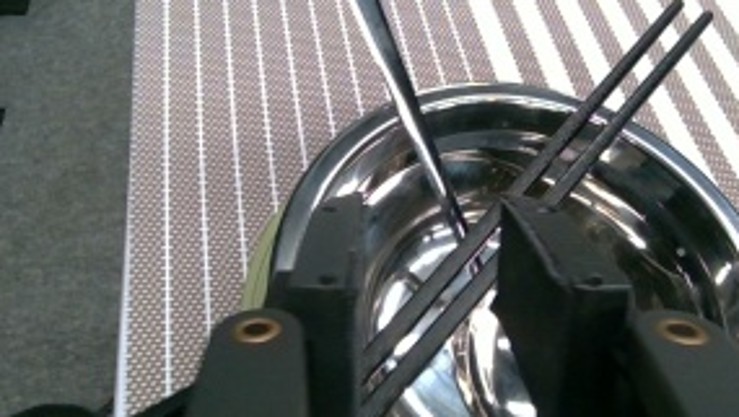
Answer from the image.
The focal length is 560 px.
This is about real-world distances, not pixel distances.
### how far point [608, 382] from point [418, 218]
10.9 centimeters

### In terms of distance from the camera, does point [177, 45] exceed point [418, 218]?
Yes

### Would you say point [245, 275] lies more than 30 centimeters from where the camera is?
No

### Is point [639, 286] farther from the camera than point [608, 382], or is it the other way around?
Point [639, 286]

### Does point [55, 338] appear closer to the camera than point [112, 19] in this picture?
Yes

